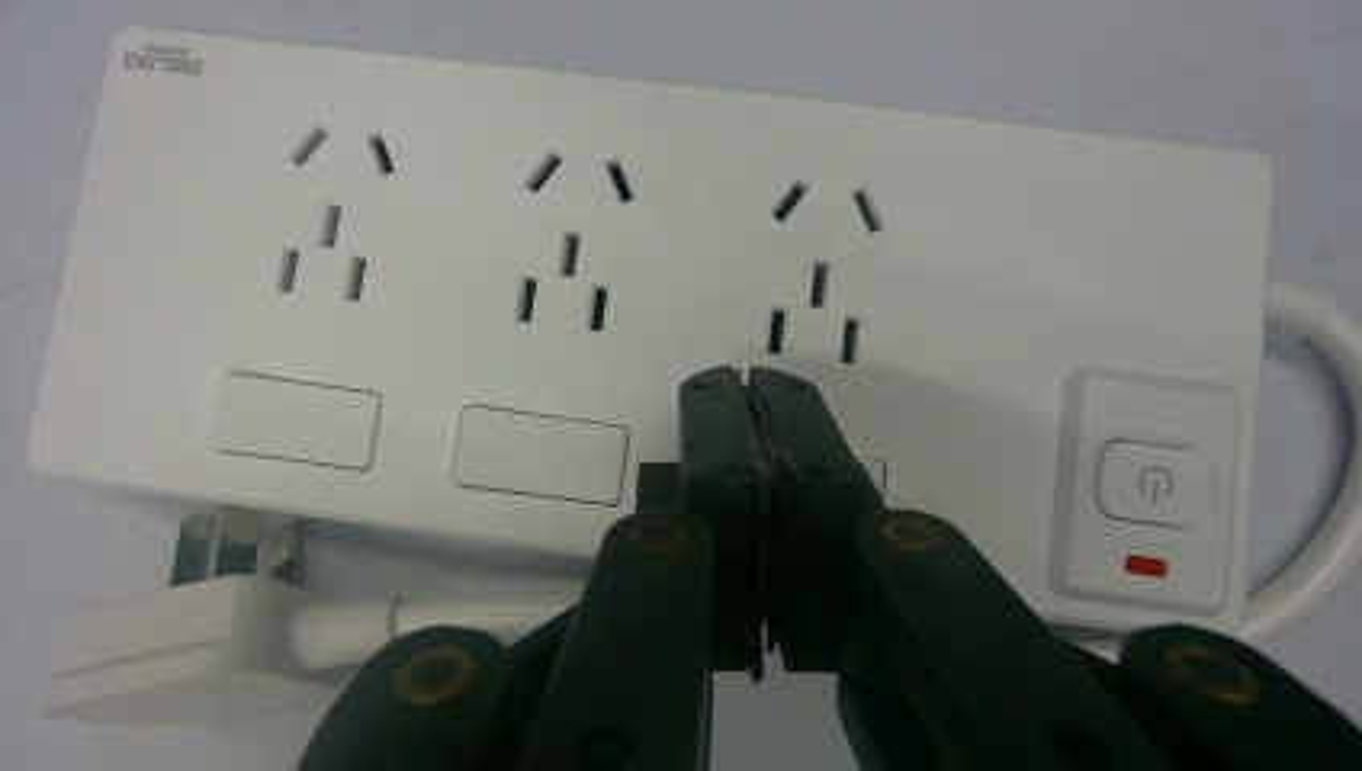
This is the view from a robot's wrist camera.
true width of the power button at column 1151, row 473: 0.018 m
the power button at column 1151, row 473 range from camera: 0.114 m
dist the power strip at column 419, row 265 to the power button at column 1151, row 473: 0.130 m
